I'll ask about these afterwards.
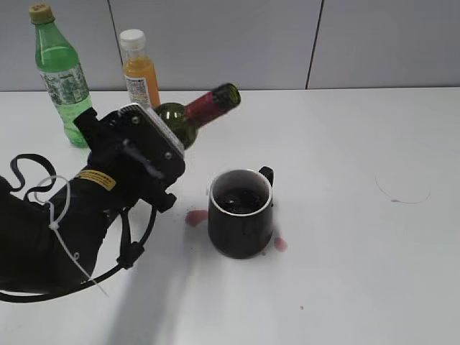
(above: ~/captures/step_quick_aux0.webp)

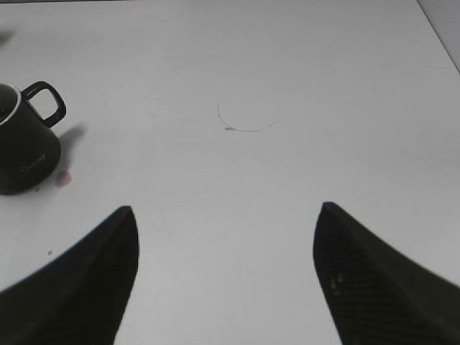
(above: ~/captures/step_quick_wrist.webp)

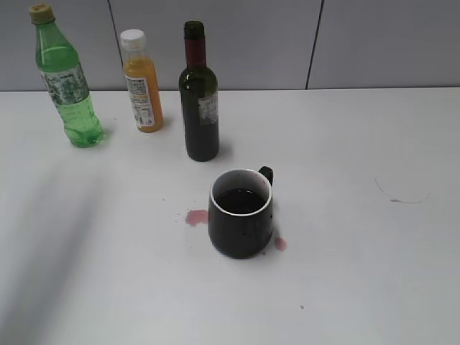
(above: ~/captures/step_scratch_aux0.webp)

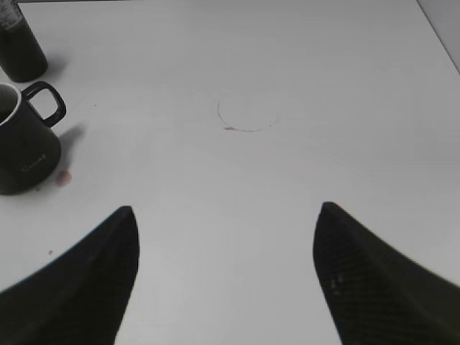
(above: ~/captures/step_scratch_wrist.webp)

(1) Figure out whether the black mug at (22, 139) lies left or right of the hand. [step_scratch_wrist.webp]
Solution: Left, that's it.
